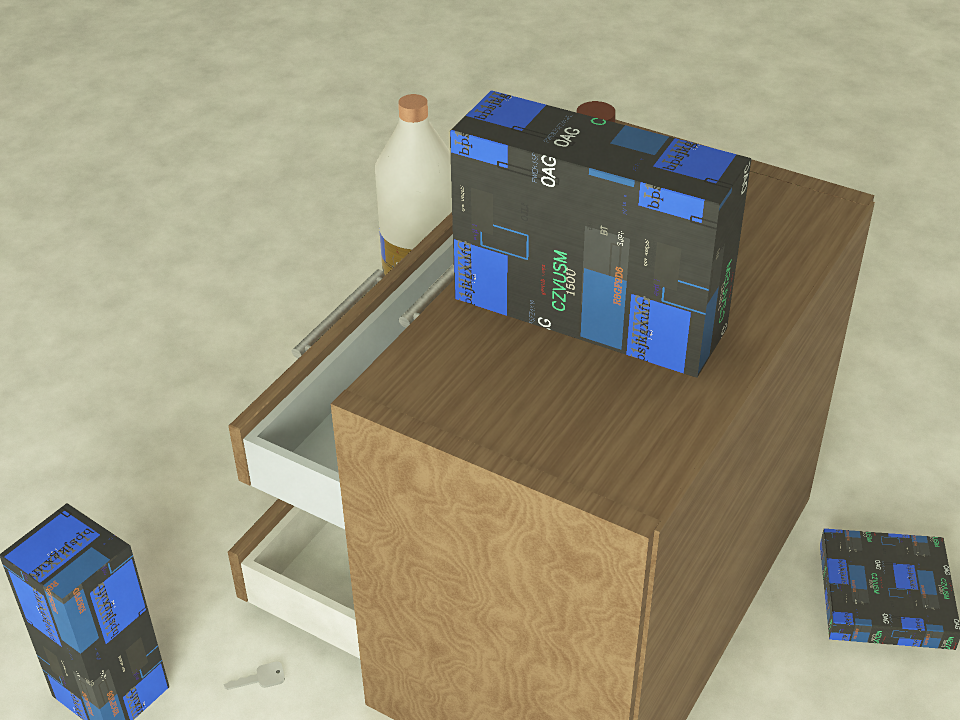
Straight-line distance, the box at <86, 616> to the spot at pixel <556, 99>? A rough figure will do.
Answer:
4 feet.
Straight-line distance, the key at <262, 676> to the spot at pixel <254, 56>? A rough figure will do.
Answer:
4 feet.
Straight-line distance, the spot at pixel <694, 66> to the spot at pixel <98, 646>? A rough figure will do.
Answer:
4 feet.
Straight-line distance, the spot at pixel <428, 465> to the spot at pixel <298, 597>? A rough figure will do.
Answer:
1 foot.
